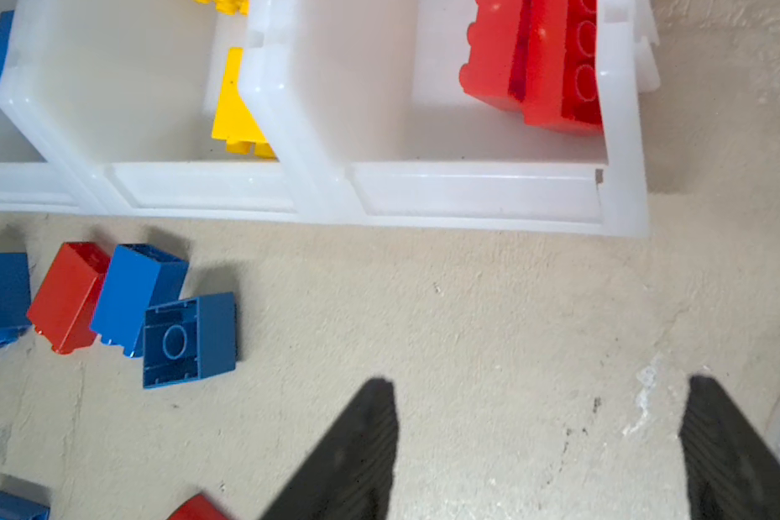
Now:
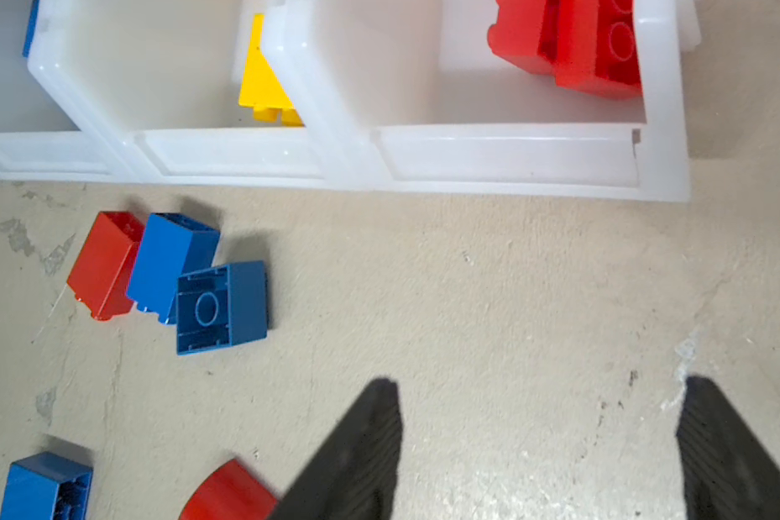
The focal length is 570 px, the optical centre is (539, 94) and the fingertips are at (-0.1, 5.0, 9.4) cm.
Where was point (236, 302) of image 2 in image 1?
[205, 335]
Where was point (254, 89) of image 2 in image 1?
[228, 123]
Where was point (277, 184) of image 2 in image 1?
[248, 217]
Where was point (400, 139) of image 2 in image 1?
[373, 175]
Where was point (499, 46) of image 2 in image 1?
[470, 85]
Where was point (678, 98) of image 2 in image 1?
[637, 143]
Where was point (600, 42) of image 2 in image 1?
[566, 84]
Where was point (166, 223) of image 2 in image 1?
[134, 254]
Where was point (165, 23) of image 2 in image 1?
[138, 56]
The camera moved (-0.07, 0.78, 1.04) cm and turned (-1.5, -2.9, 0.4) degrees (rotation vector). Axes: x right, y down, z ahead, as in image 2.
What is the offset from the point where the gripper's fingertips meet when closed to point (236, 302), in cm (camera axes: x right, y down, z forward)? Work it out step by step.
Same point in image 1: (205, 335)
Lens distortion: small
With the camera's turn undone = (205, 335) rotated by (1.5, 2.9, -0.4) degrees = (247, 313)
Parallax in x = 247 - 236 = 11 px
Pixels from centre = 247 - 539 = -292 px
Depth = (focal length × move right - pixels from centre × move ahead) / parallax = (570 × (-0.07) - (-292) × 1.04) / 11 = (-39.9 - (-303.68)) / 11 = 263.78 / 11 = 24.0 cm
Right of the camera ≈ -12.8 cm
Down from the camera ≈ 8.2 cm
From the fingertips = (right, down, depth) - fingertips = (-12.8, 8.2, 24.0) - (-0.1, 5.0, 9.4) = (-12.7, 3.2, 14.6) cm
Is that point where the fingertips would close? no
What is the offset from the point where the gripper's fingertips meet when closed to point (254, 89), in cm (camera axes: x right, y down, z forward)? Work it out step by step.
Same point in image 1: (228, 123)
Lens distortion: small, but non-square pixels can throw off triangulation
Estimated depth ≈ 24.3 cm
Right of the camera = (x - centre x) × depth / focal length = (254 - 539) × 24.3 / 570 = -12.2 cm
Down from the camera = (y - centre y) × depth / focal length = (89 - 94) × 24.3 / 570 = -0.2 cm
From the fingertips = (right, down, depth) - fingertips = (-12.2, -0.2, 24.3) - (-0.1, 5.0, 9.4) = (-12.1, -5.2, 14.9) cm
Is that point where the fingertips would close? no
